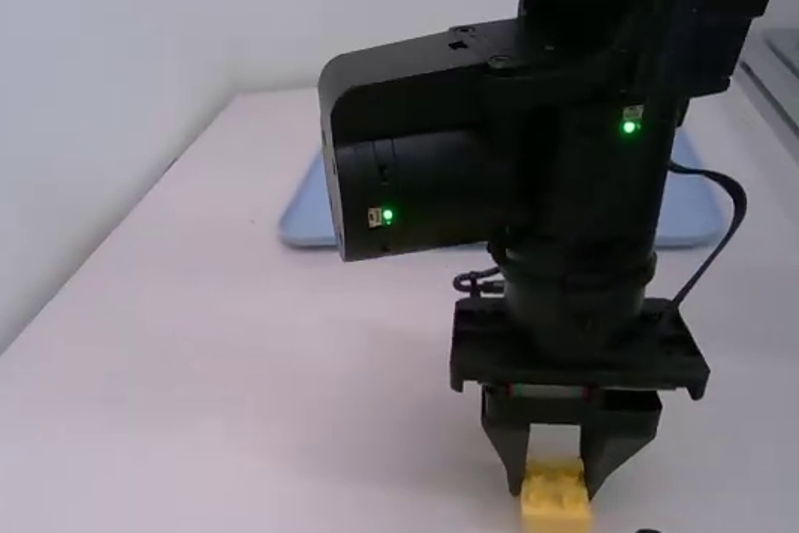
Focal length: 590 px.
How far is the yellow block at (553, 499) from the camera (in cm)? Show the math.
Real span ≈ 3.2 cm
Endpoints: (521, 499), (588, 499)
Span in the image = 588 − 521 = 67 px
Depth = focal length × real span ÷ span in the image = 590 × 3.2 ÷ 67 = 28.2 cm
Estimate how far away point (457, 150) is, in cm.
18.9
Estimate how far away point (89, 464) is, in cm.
39.0
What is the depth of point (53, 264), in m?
0.584
